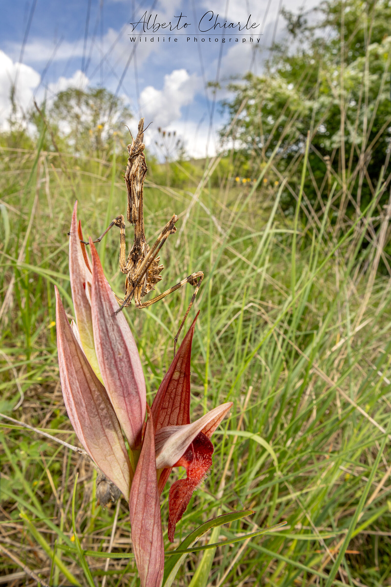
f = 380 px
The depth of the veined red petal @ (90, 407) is 7.7 cm.
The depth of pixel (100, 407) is 7.8 cm.
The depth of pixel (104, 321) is 7.5 cm.
